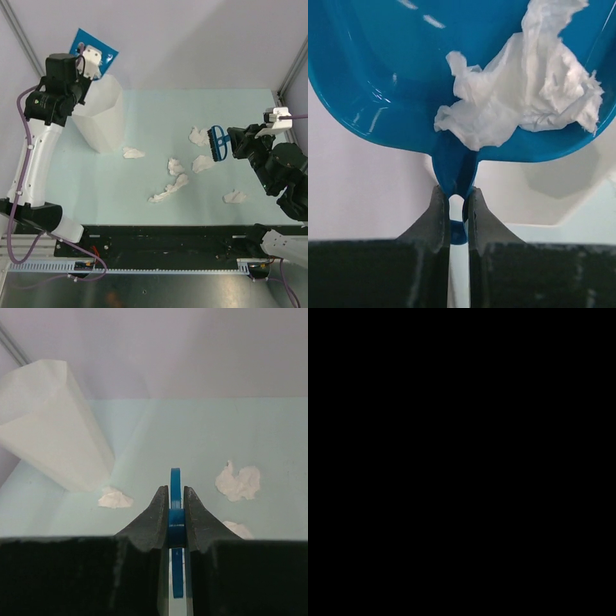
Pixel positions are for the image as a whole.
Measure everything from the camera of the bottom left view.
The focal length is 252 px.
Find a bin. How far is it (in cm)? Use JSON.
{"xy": [42, 430], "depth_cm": 47.5}
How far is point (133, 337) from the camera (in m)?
0.687
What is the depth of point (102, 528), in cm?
59.8
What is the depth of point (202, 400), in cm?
78.1
